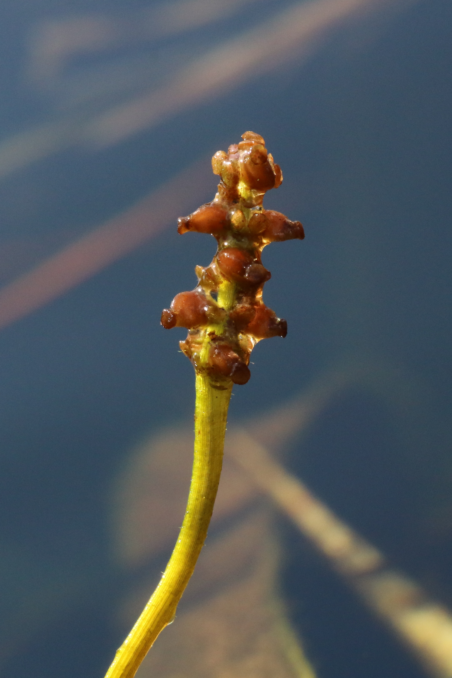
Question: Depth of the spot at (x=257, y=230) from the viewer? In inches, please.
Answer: 3.0 in

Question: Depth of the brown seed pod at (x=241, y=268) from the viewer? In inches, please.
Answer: 3.0 in

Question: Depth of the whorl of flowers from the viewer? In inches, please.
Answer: 3.0 in

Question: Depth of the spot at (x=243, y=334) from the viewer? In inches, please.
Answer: 3.1 in

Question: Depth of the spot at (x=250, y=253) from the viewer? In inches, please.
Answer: 3.0 in

